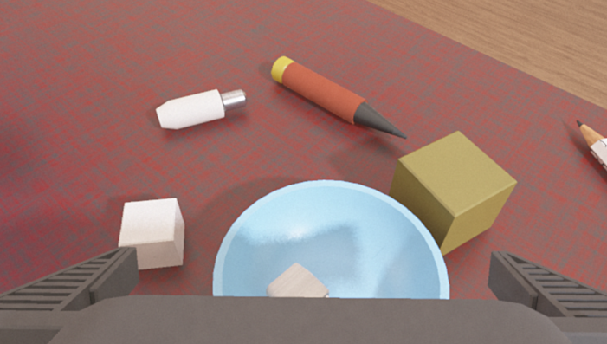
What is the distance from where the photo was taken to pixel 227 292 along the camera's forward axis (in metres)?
0.16

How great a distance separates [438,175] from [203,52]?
0.17 m

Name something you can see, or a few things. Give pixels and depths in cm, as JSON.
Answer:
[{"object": "bowl", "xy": [332, 244], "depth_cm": 19.1}, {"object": "cube", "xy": [451, 189], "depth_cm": 17.4}, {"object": "marker", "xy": [331, 96], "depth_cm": 24.1}, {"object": "plug", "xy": [199, 108], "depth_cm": 23.3}, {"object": "block", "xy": [154, 232], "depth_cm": 17.5}]

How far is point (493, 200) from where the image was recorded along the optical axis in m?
0.18

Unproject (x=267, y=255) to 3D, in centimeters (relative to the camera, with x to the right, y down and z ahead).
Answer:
(-1.4, 3.4, 18.3)

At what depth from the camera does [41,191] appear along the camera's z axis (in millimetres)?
212

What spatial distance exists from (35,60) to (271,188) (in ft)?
0.58

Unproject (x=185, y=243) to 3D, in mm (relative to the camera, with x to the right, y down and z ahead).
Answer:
(-51, 30, 196)

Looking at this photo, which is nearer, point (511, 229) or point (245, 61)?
point (511, 229)

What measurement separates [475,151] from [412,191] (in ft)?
0.10

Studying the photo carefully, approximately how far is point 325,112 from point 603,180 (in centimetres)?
14.5

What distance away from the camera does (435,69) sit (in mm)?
278

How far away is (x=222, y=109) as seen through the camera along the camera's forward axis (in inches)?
9.32

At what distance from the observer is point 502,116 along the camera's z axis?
0.25m

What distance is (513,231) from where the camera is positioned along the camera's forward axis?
20.2 centimetres

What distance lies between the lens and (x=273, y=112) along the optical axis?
0.25 meters
